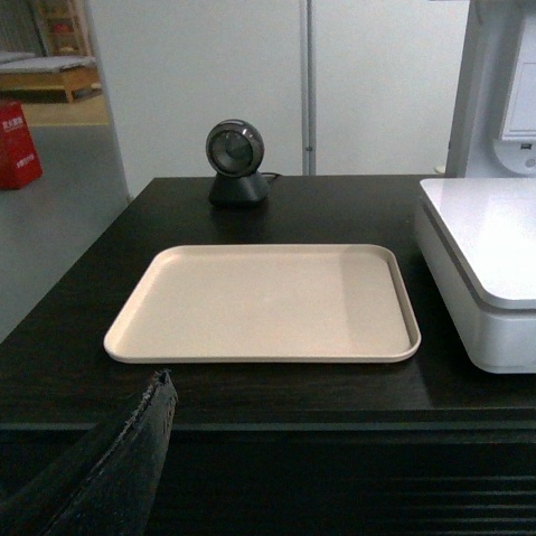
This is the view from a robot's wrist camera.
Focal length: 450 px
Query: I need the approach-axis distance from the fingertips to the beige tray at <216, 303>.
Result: 33.9 centimetres
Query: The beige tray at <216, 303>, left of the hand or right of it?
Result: left
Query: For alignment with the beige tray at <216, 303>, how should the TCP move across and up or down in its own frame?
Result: 11.4 centimetres to the left / 20.8 centimetres down
